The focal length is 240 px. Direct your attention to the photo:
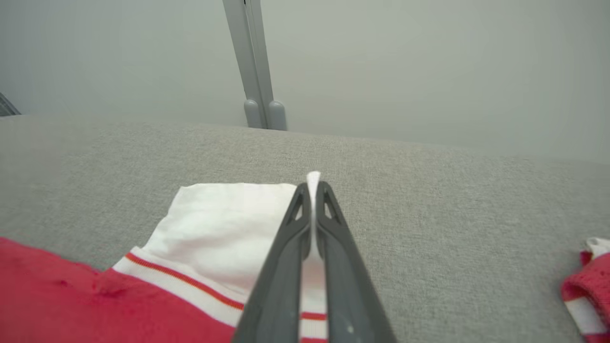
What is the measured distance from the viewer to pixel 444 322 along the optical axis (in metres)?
0.140

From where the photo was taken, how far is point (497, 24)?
0.381 meters

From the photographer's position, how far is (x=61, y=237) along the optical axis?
0.186 m

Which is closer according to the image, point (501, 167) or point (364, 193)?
point (364, 193)

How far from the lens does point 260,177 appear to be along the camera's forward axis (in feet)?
0.745

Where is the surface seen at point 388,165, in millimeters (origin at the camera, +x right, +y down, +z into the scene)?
(88, -6, 244)

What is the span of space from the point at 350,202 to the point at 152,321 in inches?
6.26

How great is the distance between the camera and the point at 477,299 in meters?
0.149

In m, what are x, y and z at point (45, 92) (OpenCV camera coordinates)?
(-0.838, -0.257, 0.722)

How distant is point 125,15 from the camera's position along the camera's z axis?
0.499m

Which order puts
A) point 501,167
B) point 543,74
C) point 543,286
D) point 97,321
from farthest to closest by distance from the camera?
point 543,74
point 501,167
point 543,286
point 97,321

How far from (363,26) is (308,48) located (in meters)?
0.113

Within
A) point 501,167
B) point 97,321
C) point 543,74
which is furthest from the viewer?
point 543,74

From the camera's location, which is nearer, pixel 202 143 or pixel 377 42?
pixel 202 143

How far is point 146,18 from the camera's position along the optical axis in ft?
1.625

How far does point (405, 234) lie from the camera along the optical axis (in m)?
0.183

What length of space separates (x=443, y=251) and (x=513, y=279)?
0.155 feet

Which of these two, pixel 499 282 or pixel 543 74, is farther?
pixel 543 74

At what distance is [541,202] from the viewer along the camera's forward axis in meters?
0.204

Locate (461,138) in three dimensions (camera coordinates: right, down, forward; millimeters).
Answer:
(370, -75, 542)

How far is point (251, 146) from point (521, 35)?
0.493 meters

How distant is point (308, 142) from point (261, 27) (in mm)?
329

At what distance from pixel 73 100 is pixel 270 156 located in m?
0.874
